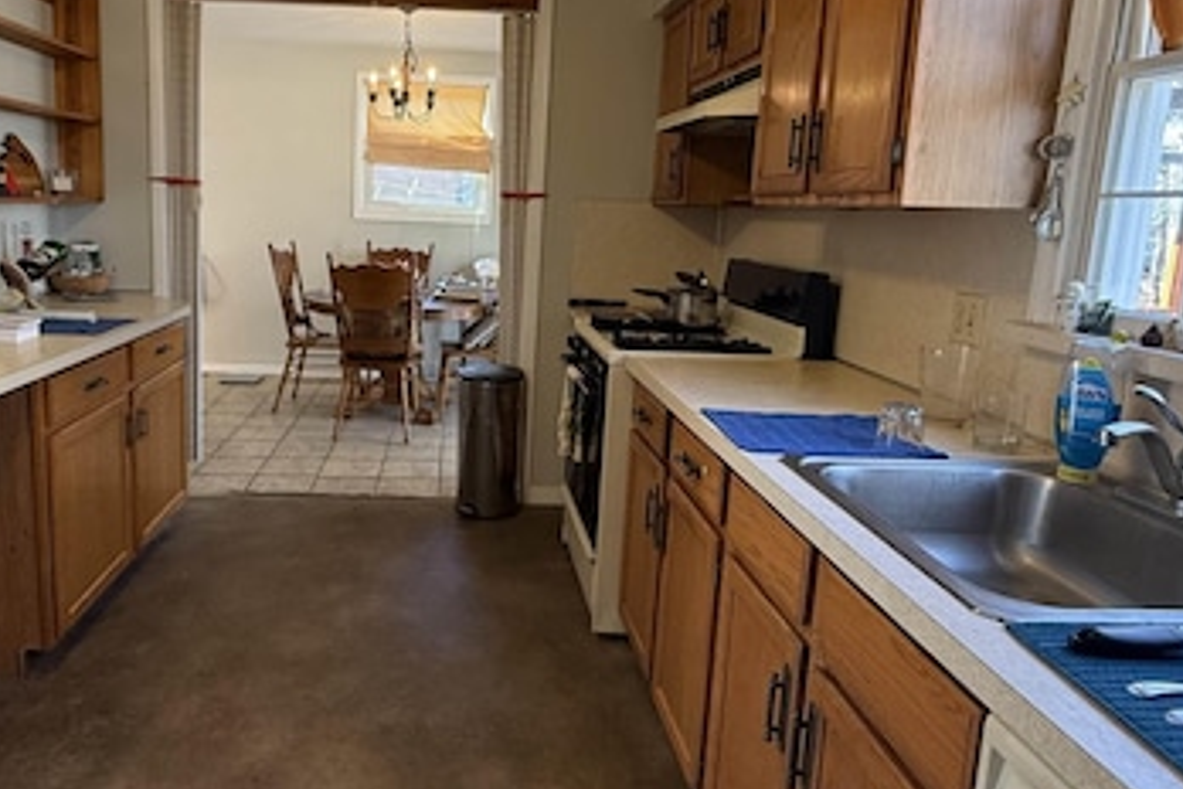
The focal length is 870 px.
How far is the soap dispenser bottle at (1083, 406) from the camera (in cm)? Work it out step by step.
Edges: (1086, 348), (1086, 480)
Physical size ≈ 21.6 cm
Size in pixels = 480 - 348 = 132 px
Depth = focal length · physical size / size in pixels = 870 · 21.6 / 132 = 142.4 cm
